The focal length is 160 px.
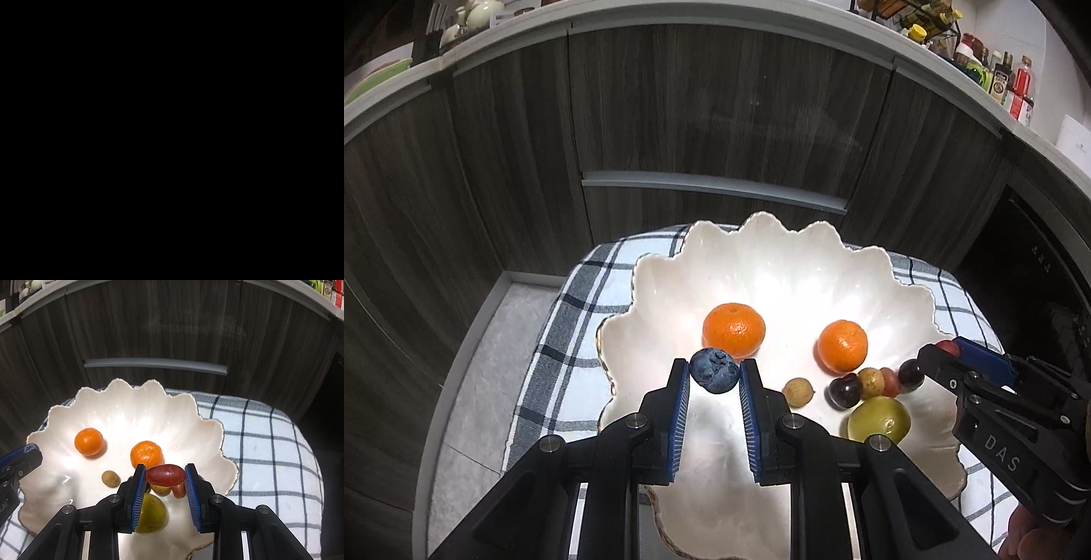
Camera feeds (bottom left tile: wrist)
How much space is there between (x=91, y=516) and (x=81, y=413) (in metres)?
0.22

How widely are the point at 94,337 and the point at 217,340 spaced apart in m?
0.43

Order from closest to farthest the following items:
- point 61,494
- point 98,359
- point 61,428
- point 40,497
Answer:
point 40,497
point 61,494
point 61,428
point 98,359

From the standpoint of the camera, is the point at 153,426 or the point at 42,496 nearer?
the point at 42,496

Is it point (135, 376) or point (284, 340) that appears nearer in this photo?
point (284, 340)

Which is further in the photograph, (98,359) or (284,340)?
(98,359)

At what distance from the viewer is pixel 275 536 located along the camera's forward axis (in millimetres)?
44

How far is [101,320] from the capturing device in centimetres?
43.7

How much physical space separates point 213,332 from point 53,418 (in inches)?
18.71

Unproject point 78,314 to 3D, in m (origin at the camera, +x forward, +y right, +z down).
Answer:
(0.410, -0.332, -0.390)

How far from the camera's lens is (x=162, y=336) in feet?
1.54

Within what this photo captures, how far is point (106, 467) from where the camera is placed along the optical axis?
214mm

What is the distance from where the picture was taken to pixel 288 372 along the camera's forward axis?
45.7 cm

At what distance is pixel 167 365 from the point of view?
54.3 centimetres

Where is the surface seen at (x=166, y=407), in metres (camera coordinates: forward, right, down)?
(0.244, -0.009, -0.019)

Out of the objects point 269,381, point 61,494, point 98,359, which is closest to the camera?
point 61,494

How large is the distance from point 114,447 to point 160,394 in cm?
11.0

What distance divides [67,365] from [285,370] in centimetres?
91.3

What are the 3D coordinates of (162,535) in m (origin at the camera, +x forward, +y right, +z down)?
(0.150, -0.010, 0.133)

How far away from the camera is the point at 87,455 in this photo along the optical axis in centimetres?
20.8

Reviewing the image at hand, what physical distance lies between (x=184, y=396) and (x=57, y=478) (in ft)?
0.75

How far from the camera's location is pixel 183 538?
5.30 inches

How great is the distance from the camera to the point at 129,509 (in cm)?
6.8
